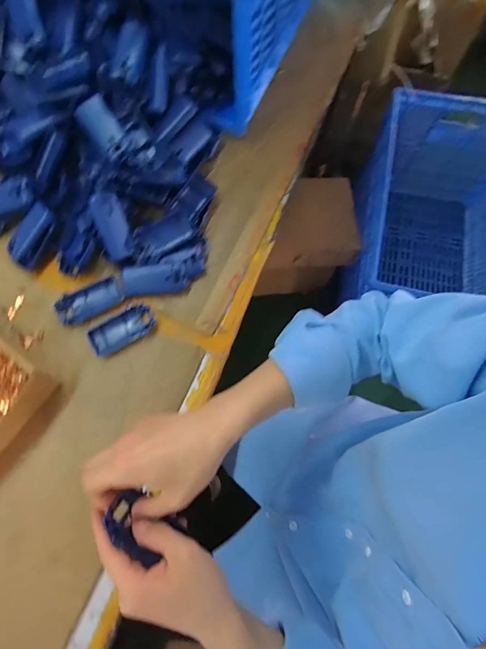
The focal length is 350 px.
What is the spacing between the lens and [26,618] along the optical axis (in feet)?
1.337

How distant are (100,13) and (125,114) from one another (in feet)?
0.439

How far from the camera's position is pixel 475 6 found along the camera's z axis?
117.6 centimetres

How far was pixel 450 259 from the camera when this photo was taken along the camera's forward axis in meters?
1.415

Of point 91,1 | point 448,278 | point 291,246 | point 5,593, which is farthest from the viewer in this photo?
point 448,278

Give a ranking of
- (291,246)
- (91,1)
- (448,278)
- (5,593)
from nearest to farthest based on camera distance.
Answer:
(5,593)
(91,1)
(291,246)
(448,278)

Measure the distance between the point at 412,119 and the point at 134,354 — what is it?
1137mm

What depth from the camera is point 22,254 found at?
20.73 inches

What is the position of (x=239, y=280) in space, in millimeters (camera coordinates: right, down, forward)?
(-6, -66, 535)

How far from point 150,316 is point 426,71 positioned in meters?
1.275

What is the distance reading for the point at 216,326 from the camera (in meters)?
0.518

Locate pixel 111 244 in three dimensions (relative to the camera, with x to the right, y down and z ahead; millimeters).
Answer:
(-192, -116, 511)

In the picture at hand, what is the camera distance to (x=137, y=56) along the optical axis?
50.2 cm

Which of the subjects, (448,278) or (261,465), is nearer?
(261,465)

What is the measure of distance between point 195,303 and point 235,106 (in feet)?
1.036

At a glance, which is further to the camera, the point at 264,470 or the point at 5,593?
the point at 264,470

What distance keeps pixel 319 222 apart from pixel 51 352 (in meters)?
0.829

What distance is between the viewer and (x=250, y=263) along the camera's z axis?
546 mm

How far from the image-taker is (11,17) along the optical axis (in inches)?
19.60

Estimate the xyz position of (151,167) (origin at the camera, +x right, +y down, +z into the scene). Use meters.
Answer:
(-0.134, -0.229, 0.517)

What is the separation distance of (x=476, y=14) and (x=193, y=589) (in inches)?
68.56

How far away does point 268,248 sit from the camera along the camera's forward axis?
0.561 meters

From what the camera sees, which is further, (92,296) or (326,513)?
(92,296)
